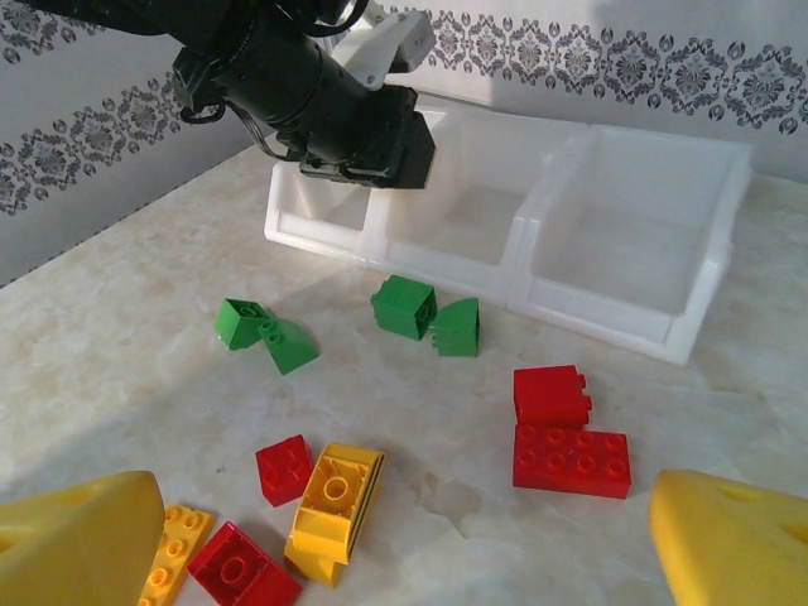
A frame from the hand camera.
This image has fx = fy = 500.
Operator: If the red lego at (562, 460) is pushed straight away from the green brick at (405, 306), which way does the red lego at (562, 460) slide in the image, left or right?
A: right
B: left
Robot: A
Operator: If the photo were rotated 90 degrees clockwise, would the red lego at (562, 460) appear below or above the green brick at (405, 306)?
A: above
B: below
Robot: B
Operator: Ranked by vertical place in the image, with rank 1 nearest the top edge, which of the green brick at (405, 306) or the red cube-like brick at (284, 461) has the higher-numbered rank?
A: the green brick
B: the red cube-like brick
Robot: B
